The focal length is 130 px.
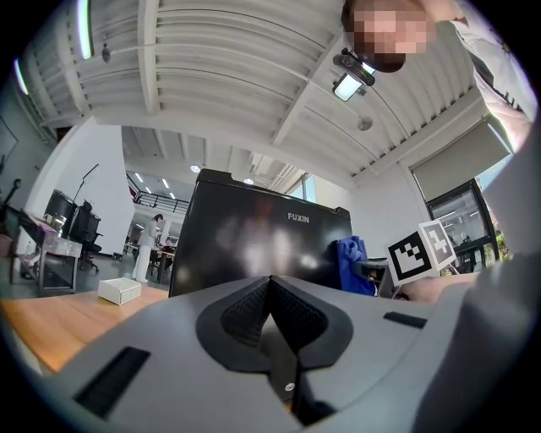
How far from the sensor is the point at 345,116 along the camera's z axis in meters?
1.385

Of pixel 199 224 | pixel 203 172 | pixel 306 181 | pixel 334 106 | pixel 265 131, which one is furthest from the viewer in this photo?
pixel 306 181

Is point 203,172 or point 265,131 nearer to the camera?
point 203,172

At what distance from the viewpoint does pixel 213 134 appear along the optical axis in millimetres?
1549

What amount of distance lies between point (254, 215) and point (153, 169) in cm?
720.0

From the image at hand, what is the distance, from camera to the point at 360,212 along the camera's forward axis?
2300mm

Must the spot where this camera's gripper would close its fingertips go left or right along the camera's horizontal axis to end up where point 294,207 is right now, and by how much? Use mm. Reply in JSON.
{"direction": "right", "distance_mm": 44}

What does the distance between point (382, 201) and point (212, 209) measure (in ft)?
9.028

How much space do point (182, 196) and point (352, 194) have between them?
6939 mm

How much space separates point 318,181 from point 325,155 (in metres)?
1.685

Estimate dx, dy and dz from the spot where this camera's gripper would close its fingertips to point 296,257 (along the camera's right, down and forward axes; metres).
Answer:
(0.041, 0.029, 0.121)

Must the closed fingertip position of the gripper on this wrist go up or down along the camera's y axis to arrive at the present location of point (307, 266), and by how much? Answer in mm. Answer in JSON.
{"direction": "down", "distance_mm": 50}

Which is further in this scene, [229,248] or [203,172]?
[203,172]

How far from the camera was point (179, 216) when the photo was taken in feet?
16.939

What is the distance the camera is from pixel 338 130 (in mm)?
1604

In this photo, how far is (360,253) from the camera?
240mm

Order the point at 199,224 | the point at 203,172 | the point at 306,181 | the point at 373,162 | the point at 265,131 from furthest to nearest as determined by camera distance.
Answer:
the point at 306,181, the point at 373,162, the point at 265,131, the point at 203,172, the point at 199,224

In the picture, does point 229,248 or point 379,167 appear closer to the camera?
point 229,248

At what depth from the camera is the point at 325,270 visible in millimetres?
249

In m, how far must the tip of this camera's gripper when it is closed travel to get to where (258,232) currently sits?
0.117

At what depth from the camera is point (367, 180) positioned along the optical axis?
2.240 m

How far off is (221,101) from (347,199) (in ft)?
9.844

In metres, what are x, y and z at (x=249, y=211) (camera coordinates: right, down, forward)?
(-0.037, -0.006, 0.229)

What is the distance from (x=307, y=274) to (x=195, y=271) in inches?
7.68

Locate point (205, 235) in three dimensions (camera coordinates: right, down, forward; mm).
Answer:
(-102, 34, 190)

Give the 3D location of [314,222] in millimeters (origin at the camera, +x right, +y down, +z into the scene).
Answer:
(100, 20, 275)

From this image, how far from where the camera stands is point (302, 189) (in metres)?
5.315
